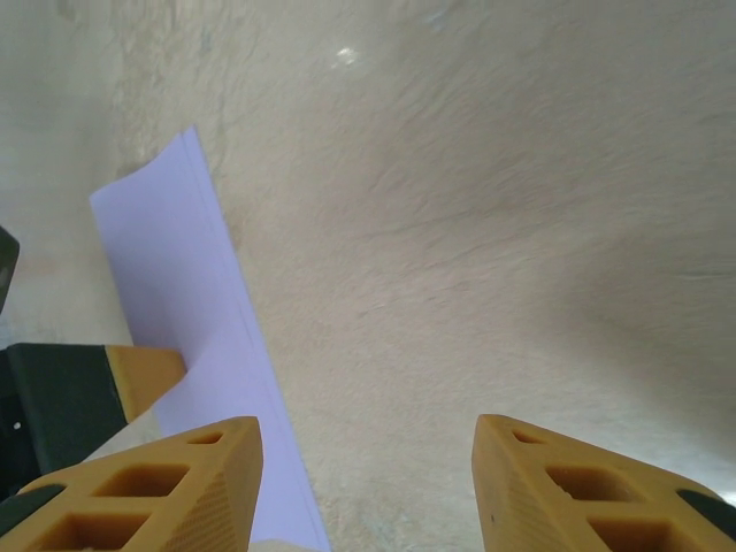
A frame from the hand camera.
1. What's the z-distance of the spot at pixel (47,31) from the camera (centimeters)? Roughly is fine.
~29 cm
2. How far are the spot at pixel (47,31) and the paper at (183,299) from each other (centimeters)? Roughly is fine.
~21 cm
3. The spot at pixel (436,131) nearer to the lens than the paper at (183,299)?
yep
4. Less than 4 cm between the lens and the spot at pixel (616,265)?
nope
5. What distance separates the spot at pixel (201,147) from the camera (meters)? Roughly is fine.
~0.20 m
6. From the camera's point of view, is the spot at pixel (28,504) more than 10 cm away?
nope
